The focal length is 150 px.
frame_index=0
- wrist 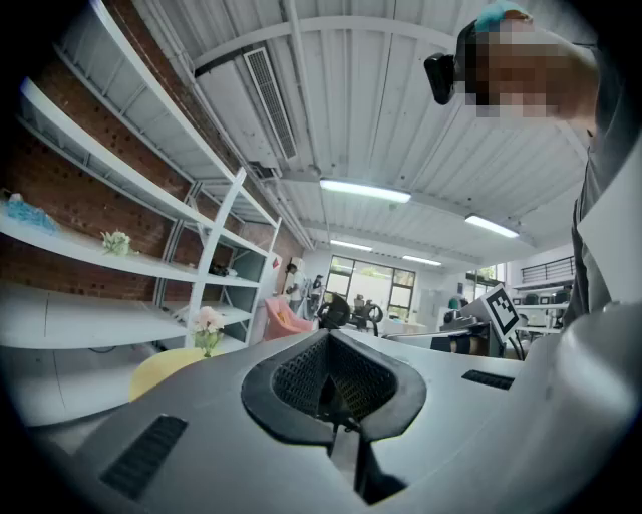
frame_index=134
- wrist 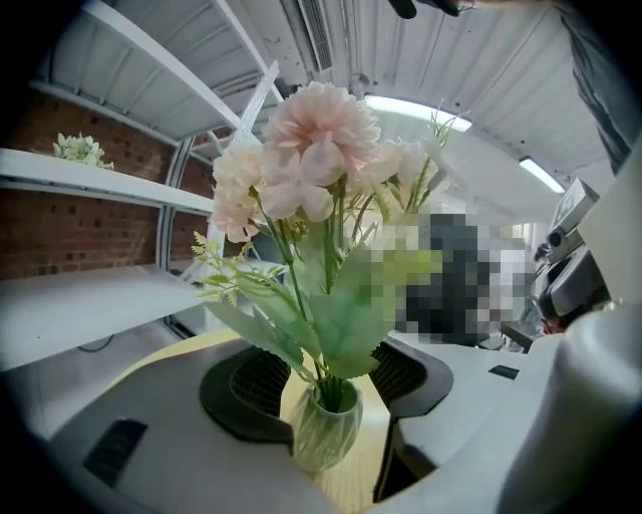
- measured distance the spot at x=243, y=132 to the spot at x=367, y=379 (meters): 1.04
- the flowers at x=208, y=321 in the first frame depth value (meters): 0.43
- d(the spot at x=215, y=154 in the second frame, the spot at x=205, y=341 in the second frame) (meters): 1.29
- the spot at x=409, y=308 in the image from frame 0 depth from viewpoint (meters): 5.07
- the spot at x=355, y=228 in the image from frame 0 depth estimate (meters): 3.99
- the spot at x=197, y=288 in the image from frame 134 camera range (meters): 0.60
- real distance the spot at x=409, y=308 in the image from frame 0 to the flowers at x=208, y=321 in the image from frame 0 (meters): 6.11
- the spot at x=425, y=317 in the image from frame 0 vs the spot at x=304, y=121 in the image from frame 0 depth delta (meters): 3.30
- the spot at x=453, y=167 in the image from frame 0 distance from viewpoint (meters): 1.40
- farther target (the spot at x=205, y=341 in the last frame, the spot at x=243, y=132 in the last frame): spot at x=243, y=132 in the last frame
